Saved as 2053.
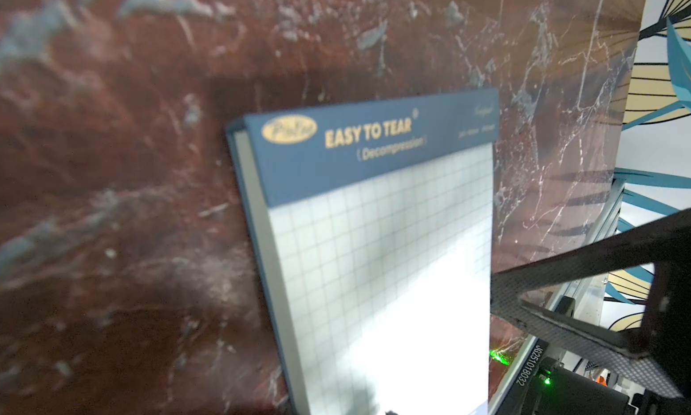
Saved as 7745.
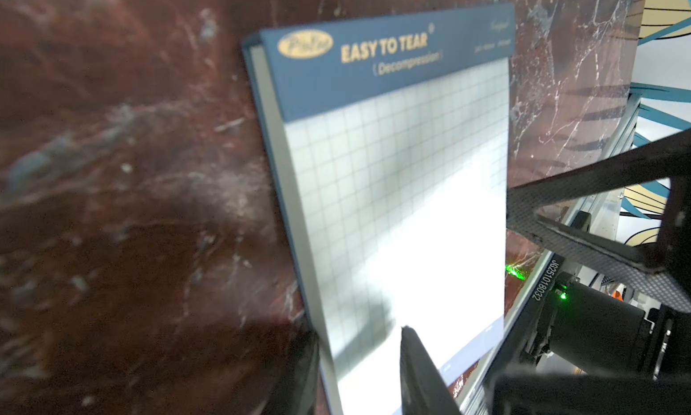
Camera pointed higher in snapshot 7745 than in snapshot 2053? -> no
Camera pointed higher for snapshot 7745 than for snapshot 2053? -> no
